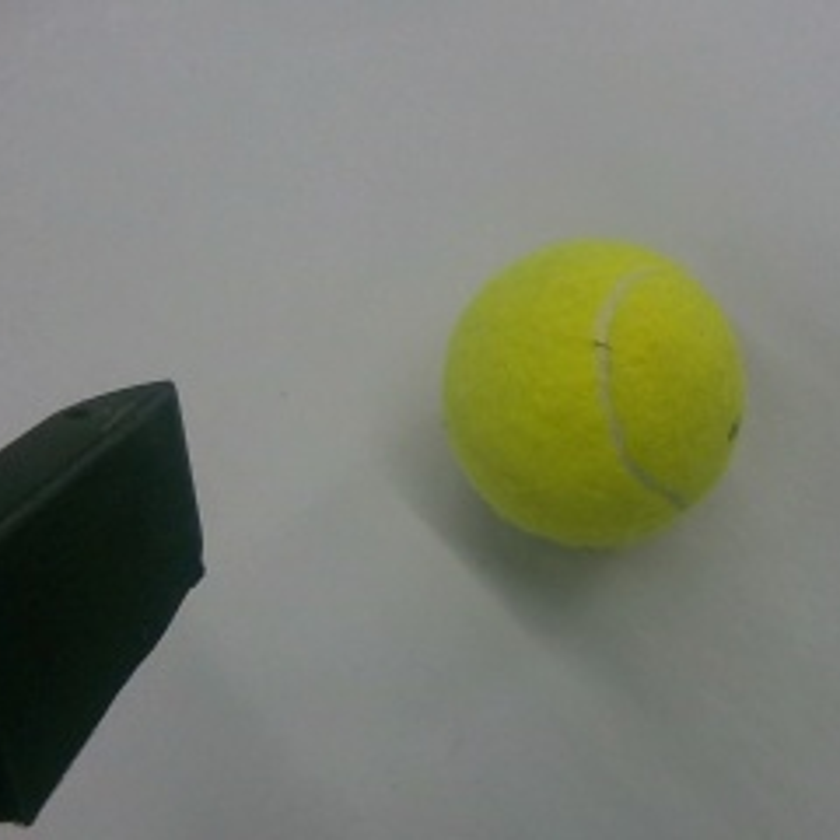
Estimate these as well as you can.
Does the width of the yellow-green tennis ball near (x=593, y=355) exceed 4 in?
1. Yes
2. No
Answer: 2. No
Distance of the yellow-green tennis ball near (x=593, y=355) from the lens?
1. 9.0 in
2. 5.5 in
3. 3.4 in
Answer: 2. 5.5 in
